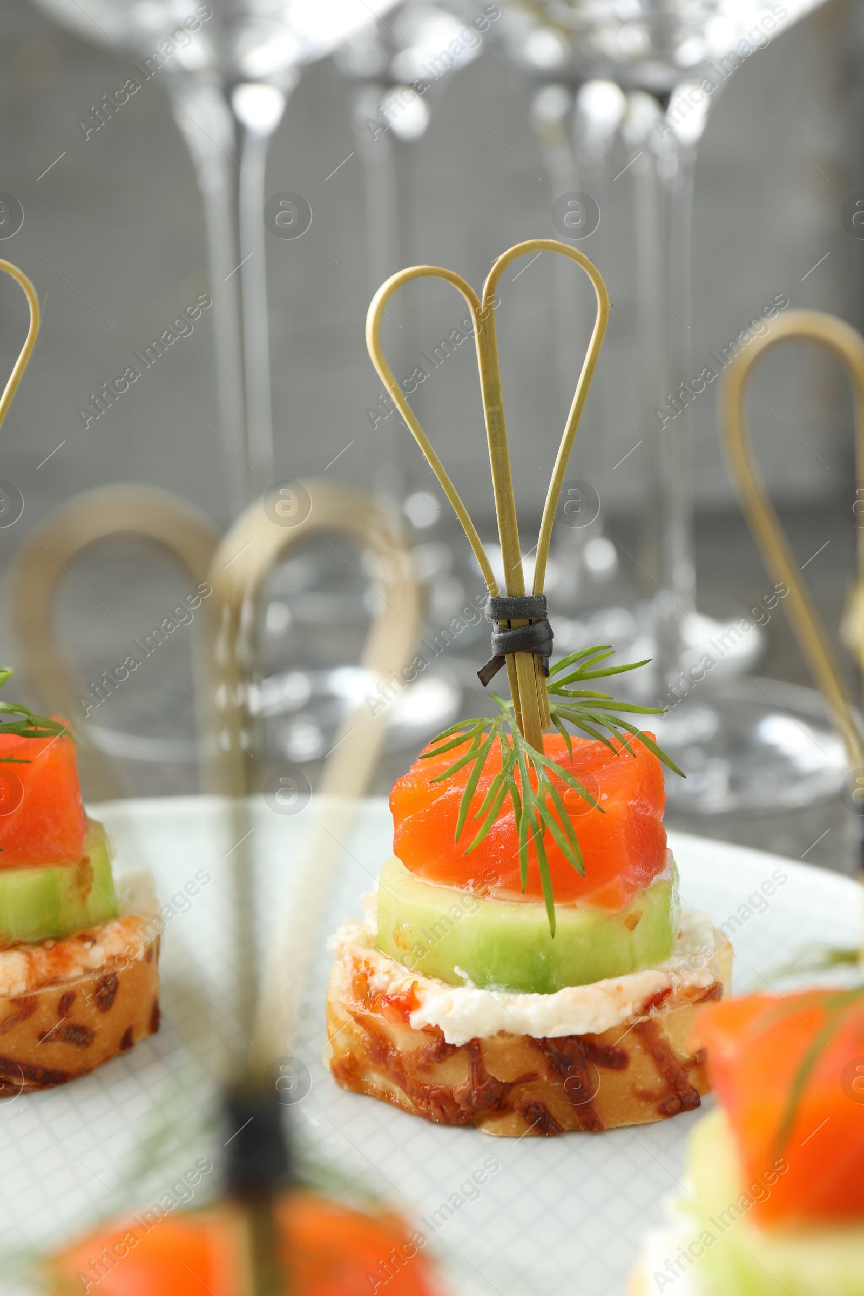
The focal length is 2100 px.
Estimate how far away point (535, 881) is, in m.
0.230
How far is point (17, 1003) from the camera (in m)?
0.237
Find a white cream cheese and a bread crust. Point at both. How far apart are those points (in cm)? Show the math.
White cream cheese: pixel (538, 1010), depth ≈ 22.8 cm
Bread crust: pixel (524, 1064), depth ≈ 23.2 cm
Difference in the image plane ≈ 0.7 cm
Depth difference = 23.2 - 22.8 = 0.4 cm
Total distance = √(difference in the image plane² + depth difference²) = √(0.7² + 0.4²) = 0.8 cm
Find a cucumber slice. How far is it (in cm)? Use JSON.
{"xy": [518, 933], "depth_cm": 22.8}
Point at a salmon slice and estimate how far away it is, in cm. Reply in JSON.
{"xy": [496, 856], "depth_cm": 23.0}
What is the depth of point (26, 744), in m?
0.242
